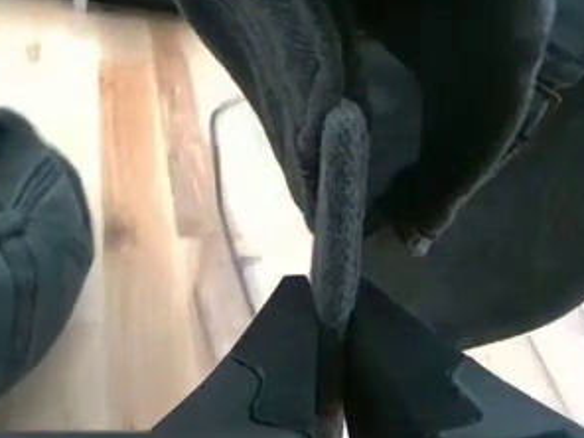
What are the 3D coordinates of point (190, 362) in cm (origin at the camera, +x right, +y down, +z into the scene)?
(-5.1, 7.1, 32.1)

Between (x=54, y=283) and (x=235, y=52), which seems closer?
(x=235, y=52)

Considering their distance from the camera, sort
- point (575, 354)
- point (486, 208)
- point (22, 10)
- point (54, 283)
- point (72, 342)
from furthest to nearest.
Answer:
point (22, 10)
point (575, 354)
point (72, 342)
point (54, 283)
point (486, 208)

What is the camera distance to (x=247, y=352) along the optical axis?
76 mm

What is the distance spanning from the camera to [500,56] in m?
0.10

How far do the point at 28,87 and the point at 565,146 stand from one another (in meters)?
0.40

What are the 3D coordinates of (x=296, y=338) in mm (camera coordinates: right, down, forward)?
(1, 15, 81)

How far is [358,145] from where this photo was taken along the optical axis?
0.09 meters

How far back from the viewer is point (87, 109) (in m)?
0.44

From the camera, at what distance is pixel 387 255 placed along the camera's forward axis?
133mm

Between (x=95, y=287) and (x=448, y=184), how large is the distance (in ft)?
0.87

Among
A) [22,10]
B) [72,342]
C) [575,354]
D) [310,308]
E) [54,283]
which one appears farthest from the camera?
[22,10]

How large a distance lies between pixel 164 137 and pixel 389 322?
0.38 meters

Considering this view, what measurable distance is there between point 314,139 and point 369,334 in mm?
27

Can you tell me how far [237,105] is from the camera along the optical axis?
49.4 centimetres

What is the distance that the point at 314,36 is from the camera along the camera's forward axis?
0.277 feet

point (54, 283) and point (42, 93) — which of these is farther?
point (42, 93)

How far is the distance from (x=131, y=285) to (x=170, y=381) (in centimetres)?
6.2

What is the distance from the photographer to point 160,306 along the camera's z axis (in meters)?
0.34

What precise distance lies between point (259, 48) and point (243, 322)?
26.6cm

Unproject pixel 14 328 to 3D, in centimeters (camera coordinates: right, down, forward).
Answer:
(-10.6, 4.2, 24.2)

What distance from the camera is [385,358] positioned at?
0.250 ft

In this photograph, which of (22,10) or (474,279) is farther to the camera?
(22,10)
